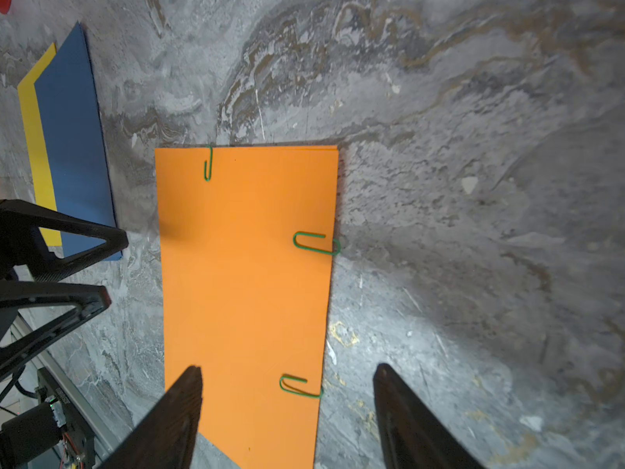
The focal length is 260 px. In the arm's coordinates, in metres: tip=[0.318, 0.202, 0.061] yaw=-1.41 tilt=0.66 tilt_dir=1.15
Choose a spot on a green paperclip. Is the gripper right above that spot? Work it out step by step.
Green paperclip: pixel (298, 233)
Spot straight below the gripper: (344, 325)
Offset right in the picture: about -0.027 m
Offset up in the picture: about 0.043 m
Picture right, in the arm's axes = (cos(yaw), sin(yaw)) = (cos(-1.41), sin(-1.41)) = (0.160, -0.987)
Picture up, in the arm's axes = (-sin(yaw), cos(yaw)) = (0.987, 0.160)
Move = offset right * picture right + offset up * picture up = -0.027 * (0.160, -0.987) + 0.043 * (0.987, 0.160) = (0.038, 0.034) m
New position = tip + move = (0.318, 0.202) + (0.038, 0.034) = (0.356, 0.236) m
Distance to move = sqrt(0.038^2 + 0.034^2) = 0.051 m
Lined up (within 0.02 m)? 0.051 >= 0.02, so no
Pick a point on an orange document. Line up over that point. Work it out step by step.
Orange document: pixel (246, 287)
Spot straight below the gripper: (344, 325)
Offset right in the picture: about -0.068 m
Offset up in the picture: about 0.007 m
Picture right, in the arm's axes = (cos(yaw), sin(yaw)) = (cos(-1.41), sin(-1.41)) = (0.160, -0.987)
Picture up, in the arm's axes = (-sin(yaw), cos(yaw)) = (0.987, 0.160)
Move = offset right * picture right + offset up * picture up = -0.068 * (0.160, -0.987) + 0.007 * (0.987, 0.160) = (-0.004, 0.068) m
New position = tip + move = (0.318, 0.202) + (-0.004, 0.068) = (0.314, 0.270) m
Distance to move = sqrt((-0.004)^2 + 0.068^2) = 0.068 m
Lined up already (within 0.02 m)? 0.068 >= 0.02, so no
